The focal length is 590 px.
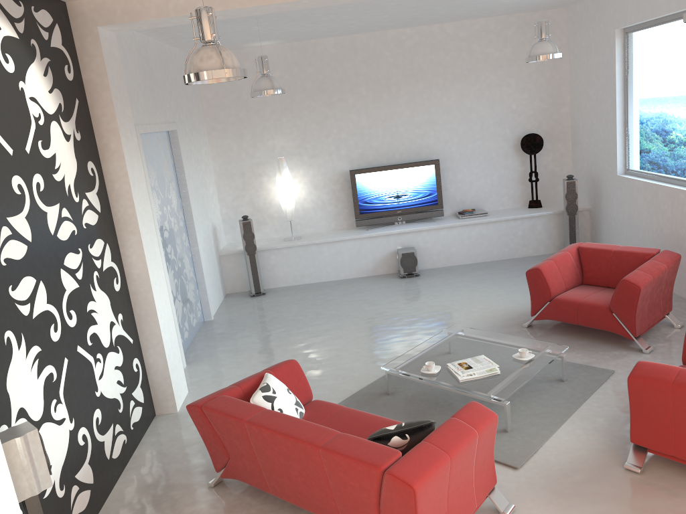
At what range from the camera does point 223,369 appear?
6.19m

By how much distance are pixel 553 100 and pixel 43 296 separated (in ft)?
25.4

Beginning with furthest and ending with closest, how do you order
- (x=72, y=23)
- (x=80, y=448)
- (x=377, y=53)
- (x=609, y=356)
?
1. (x=377, y=53)
2. (x=609, y=356)
3. (x=72, y=23)
4. (x=80, y=448)

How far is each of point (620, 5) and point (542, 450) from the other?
18.5ft

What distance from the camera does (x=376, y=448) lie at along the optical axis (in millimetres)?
3076

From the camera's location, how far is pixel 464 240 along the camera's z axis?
8830mm

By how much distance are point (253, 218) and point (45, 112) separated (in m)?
5.36

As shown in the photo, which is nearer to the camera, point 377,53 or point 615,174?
point 615,174

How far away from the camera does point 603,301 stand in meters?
5.64

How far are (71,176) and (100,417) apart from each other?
174cm

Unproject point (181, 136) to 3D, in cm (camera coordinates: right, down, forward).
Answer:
(-203, -151, 745)

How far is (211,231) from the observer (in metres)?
8.47

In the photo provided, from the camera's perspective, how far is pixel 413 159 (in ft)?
29.9

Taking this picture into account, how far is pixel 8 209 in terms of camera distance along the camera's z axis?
3.41m

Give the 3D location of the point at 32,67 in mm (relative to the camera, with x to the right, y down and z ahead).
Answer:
(-2035, -1245, 3893)

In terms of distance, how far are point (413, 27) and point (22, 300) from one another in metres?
6.98

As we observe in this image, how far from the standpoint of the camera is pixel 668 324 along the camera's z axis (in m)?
5.89

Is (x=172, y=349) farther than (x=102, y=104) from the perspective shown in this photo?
Yes

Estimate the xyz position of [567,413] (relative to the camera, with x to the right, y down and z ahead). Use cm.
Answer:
(172, 119, 454)

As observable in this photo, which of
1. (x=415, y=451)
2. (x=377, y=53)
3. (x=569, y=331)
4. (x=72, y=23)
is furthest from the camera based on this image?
(x=377, y=53)

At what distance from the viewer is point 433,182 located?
8.98 metres

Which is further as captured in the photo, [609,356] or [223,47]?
[609,356]

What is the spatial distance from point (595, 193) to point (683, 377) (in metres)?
5.44
